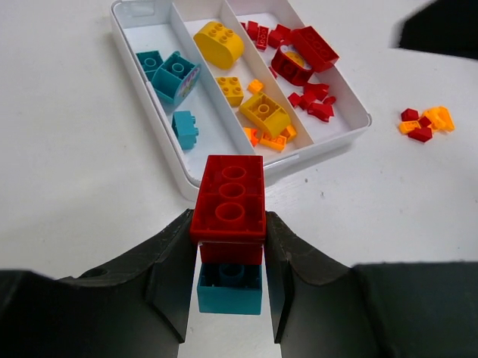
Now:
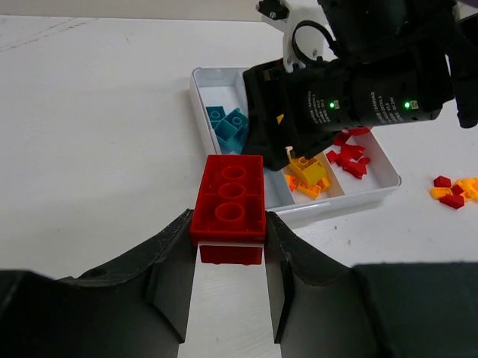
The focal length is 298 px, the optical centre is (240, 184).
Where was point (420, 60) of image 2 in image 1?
moved
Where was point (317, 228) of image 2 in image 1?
[286, 185]
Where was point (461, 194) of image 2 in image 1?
[429, 126]
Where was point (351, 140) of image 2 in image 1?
[313, 78]
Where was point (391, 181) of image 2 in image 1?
[360, 121]
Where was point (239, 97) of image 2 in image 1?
[177, 37]
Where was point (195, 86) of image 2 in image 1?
[119, 28]
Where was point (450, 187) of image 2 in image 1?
[417, 119]
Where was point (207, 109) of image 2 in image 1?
[139, 56]
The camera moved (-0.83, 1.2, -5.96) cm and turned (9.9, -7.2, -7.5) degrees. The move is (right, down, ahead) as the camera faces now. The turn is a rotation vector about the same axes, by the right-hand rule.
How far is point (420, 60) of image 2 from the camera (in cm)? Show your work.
In image 1: it moved, so can't triangulate
Depth by eye: about 18.5 cm
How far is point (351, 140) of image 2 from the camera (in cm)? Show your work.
In image 1: (313, 78)
Lens distortion: small
Without the rotation = (313, 78) rotated by (-9.9, 7.2, 7.5) degrees = (360, 143)
Parallax in x = 360 - 351 = 9 px, too small to triangulate
Depth by eye: about 50.6 cm
